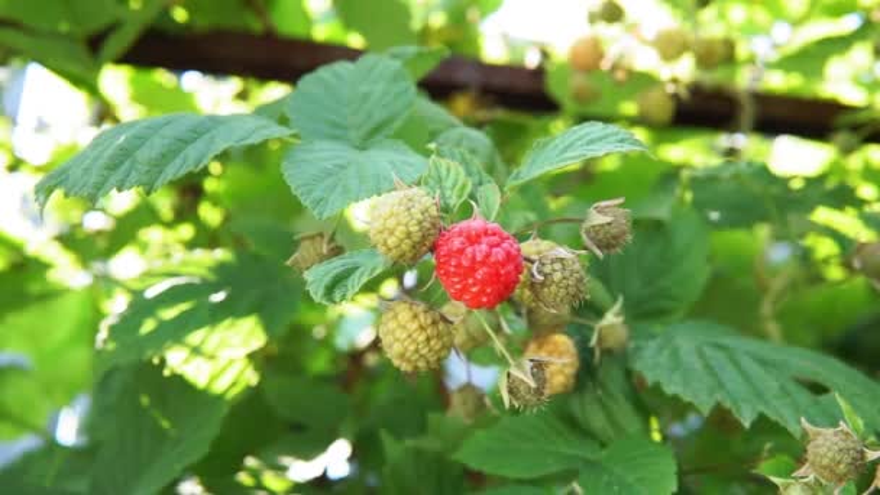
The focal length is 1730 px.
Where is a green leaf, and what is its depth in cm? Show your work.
Location: (152, 154)
Endpoints: (36, 185), (288, 130)
Size in pixels = sqrt((288 - 36)^2 + (185 - 130)^2) = 258 px
True size: about 6.0 cm
Distance from the camera = focal length * true size / size in pixels = 1730 * 6.0 / 258 = 40.2 cm
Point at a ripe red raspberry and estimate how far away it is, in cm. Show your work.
Location: (478, 262)
Endpoints: (449, 227), (507, 297)
Size in pixels = sqrt((507 - 449)^2 + (297 - 227)^2) = 91 px
True size: about 1.9 cm
Distance from the camera = focal length * true size / size in pixels = 1730 * 1.9 / 91 = 36.1 cm
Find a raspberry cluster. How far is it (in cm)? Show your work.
Location: (482, 290)
Endpoints: (300, 246), (621, 322)
Size in pixels = sqrt((621 - 300)^2 + (322 - 246)^2) = 330 px
True size: about 7.2 cm
Distance from the camera = focal length * true size / size in pixels = 1730 * 7.2 / 330 = 37.7 cm
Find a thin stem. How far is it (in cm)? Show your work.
Location: (547, 223)
Endpoints: (517, 232), (581, 217)
Size in pixels = sqrt((581 - 517)^2 + (232 - 217)^2) = 66 px
True size: about 1.5 cm
Distance from the camera = focal length * true size / size in pixels = 1730 * 1.5 / 66 = 39.3 cm
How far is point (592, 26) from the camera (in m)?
0.585
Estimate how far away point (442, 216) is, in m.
0.377
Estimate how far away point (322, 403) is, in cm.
56.3
